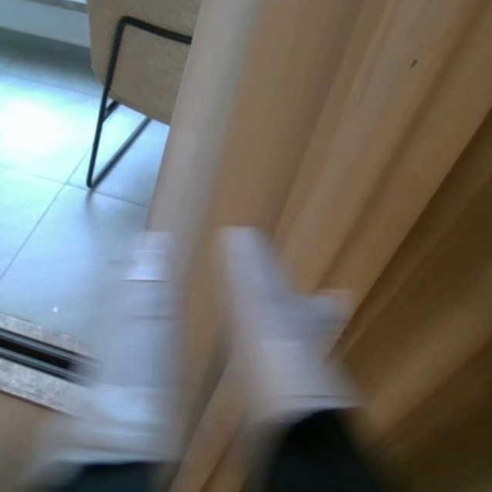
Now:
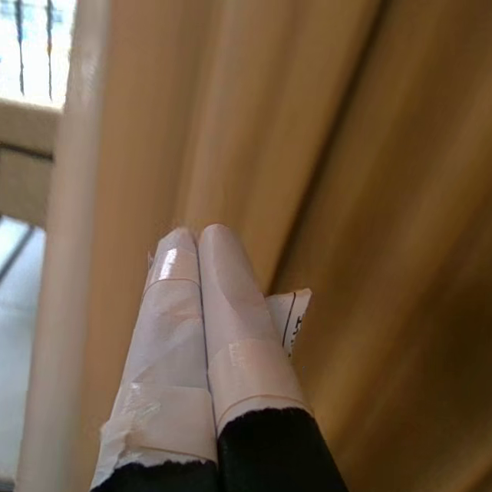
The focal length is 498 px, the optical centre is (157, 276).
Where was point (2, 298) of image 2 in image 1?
[109, 188]
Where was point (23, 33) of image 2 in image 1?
out of view
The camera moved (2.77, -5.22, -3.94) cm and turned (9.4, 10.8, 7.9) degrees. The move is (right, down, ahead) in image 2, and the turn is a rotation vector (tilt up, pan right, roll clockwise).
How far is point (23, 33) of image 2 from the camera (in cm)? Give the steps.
Same point in image 1: out of view, so can't triangulate
Depth by eye ≈ 205.9 cm
